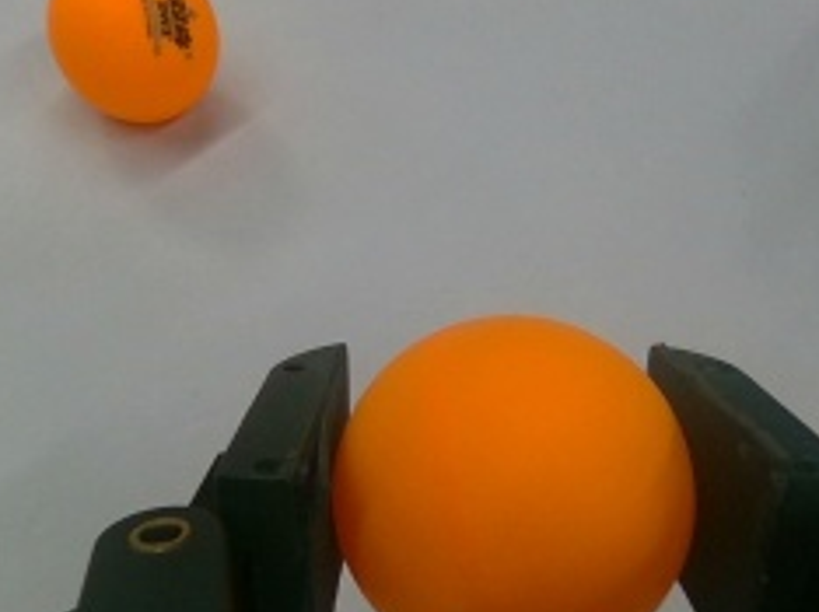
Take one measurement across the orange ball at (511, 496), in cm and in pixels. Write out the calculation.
Real size ≈ 4.0 cm
Opposite edges: (344, 552), (679, 441)
Apparent size = √((679 - 344)² + (552 - 441)²) = 353 px
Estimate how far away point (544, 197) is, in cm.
21.1
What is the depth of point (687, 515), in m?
0.087
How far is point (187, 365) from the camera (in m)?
0.174
